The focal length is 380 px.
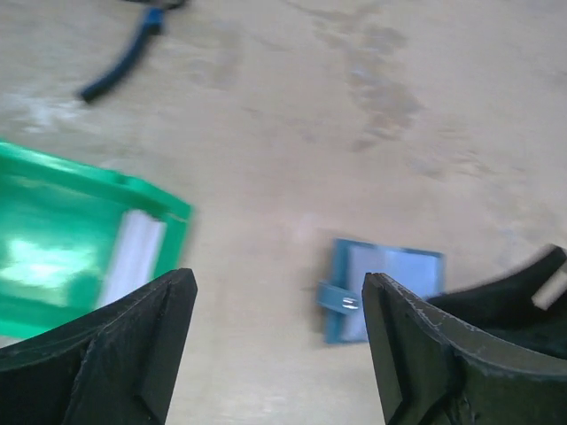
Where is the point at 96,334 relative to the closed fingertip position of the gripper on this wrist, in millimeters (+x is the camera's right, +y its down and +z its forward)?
(-38, 1, -65)

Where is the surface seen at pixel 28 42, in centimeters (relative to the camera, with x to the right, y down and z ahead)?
(-22.1, -14.8, 33.8)

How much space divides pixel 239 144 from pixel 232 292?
14.7 cm

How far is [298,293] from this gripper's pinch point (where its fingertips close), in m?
0.248

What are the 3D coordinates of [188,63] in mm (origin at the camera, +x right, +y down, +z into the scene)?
(-94, -148, 381)

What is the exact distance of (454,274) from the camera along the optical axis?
17.88 inches

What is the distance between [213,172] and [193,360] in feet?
0.583

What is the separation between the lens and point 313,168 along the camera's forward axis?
16.17 inches

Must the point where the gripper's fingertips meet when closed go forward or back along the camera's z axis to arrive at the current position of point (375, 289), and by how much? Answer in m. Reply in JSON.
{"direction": "back", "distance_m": 0.020}

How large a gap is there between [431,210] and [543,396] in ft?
1.436

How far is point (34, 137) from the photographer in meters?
0.330

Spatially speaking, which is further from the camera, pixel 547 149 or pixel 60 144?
pixel 547 149

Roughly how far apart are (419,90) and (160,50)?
0.306 meters

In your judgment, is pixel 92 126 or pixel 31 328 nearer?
pixel 31 328

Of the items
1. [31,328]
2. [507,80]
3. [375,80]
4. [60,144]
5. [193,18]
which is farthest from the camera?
[507,80]

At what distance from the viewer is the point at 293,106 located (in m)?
0.412

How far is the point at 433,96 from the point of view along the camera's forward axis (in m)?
0.476

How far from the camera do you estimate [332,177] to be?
0.417 m

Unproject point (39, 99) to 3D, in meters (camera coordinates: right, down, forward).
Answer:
(-0.211, -0.097, 0.335)

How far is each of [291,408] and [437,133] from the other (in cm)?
36.1

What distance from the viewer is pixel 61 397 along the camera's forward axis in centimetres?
6.6

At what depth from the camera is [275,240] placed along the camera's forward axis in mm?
388

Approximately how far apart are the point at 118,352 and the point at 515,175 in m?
0.556

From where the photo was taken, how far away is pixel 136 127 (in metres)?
0.358

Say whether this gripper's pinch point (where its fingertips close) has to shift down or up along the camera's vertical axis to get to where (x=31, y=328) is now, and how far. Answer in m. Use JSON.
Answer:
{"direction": "down", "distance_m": 0.052}

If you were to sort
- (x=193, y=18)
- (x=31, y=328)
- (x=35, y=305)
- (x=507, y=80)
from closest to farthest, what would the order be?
(x=31, y=328), (x=35, y=305), (x=193, y=18), (x=507, y=80)
